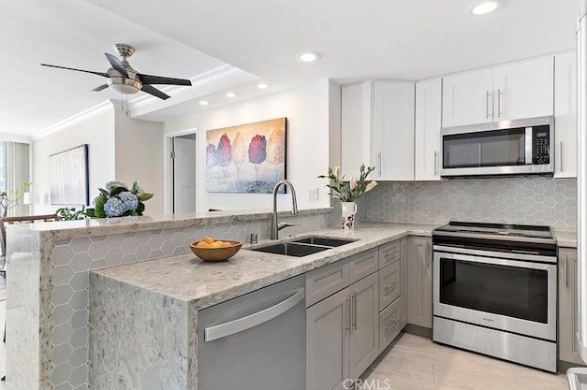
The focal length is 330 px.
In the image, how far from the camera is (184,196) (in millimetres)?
5139

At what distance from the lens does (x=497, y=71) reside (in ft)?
8.94

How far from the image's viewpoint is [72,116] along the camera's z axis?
571cm

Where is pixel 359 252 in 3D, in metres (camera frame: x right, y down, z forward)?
(0.41, 0.36, 2.06)

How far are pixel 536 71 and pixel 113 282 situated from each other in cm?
317

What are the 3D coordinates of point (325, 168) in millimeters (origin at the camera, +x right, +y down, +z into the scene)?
(304, -250, 3146)

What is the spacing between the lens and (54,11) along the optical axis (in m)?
2.33

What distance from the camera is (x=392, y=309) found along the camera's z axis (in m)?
2.59

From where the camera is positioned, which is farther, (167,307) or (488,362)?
(488,362)

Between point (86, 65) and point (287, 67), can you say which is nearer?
point (287, 67)

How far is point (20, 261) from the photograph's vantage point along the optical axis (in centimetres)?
138

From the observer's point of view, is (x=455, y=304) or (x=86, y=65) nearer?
(x=455, y=304)

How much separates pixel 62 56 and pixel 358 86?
283 centimetres

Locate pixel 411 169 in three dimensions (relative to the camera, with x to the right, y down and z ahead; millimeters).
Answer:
(1119, -240, 3129)

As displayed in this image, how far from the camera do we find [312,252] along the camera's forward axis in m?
2.30

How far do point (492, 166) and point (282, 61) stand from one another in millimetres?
1903

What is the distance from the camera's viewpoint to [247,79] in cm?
325

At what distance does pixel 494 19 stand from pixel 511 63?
855mm

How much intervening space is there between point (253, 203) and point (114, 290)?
103 inches

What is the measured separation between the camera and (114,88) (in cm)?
289

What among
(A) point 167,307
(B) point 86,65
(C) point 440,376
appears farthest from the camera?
(B) point 86,65

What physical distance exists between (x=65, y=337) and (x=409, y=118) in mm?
3001

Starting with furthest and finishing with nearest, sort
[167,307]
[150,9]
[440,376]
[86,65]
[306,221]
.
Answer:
1. [86,65]
2. [306,221]
3. [440,376]
4. [150,9]
5. [167,307]
